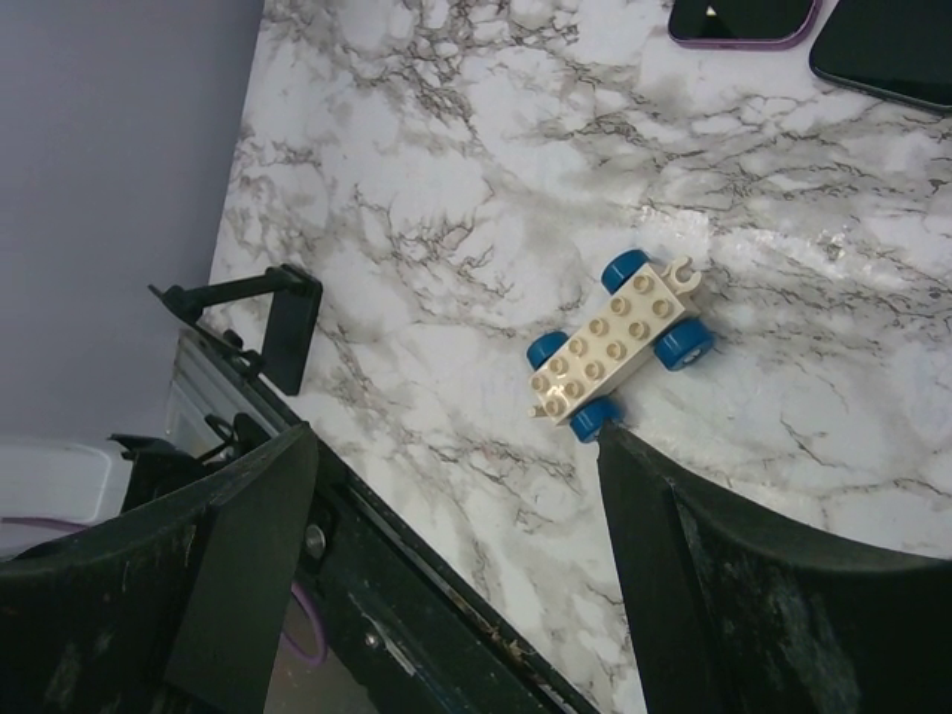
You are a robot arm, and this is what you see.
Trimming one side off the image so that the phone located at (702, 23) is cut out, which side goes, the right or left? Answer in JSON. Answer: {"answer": "right"}
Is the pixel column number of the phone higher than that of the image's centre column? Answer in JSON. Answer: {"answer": "yes"}
